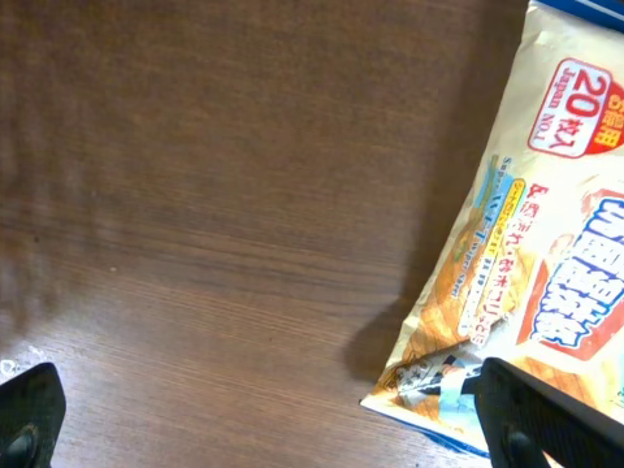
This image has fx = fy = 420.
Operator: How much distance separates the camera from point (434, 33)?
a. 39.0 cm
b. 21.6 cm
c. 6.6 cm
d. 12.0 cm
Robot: b
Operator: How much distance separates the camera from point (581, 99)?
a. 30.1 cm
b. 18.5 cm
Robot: b
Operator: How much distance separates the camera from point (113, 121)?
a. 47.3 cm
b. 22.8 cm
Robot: b
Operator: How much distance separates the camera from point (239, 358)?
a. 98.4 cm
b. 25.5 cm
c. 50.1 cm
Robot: b
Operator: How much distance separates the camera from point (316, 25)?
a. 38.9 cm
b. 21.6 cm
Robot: b
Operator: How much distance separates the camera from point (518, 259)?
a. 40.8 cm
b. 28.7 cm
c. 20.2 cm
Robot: c
